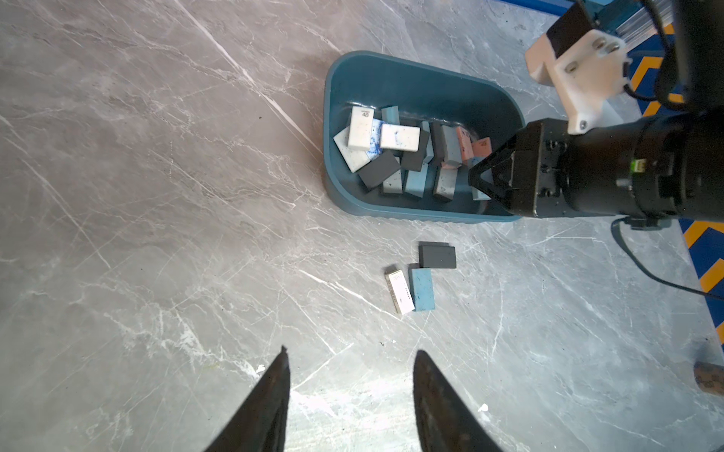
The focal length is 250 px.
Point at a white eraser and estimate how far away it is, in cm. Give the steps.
Location: (400, 292)
Endpoints: (393, 271), (407, 312)
Size in pixels = sqrt((407 - 393)**2 + (312 - 271)**2) = 43 px
Physical size ~ 4.4 cm
Depth = focal length * physical size / size in pixels = 250 * 4.4 / 43 = 25.6 cm
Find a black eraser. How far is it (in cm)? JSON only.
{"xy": [437, 255], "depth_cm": 30.1}
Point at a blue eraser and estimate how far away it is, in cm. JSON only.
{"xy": [422, 289], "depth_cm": 28.6}
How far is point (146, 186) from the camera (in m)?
0.244
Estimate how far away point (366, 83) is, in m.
0.296
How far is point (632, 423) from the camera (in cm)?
33.5
